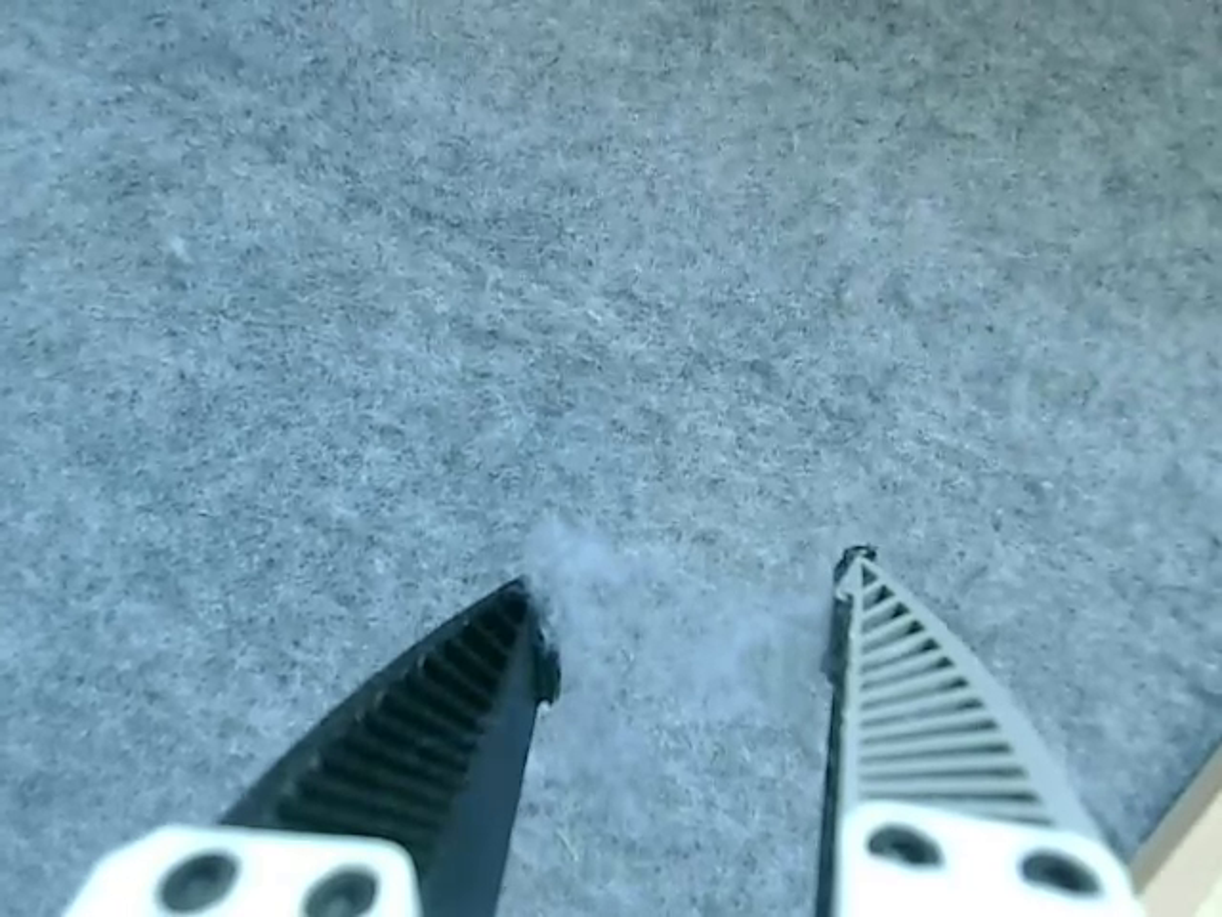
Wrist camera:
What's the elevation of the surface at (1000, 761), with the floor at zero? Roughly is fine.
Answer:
It's 9 cm up.
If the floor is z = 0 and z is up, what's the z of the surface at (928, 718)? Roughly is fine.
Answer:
It's 8 cm up.
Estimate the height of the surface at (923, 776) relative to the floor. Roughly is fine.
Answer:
It's 9 cm up.
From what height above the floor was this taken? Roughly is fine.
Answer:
It's 17 cm up.
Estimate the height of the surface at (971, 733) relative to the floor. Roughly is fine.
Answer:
It's 9 cm up.
